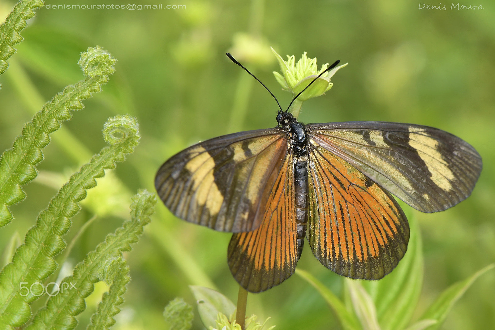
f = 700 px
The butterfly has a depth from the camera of 5 in.
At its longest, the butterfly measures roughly 2 in.
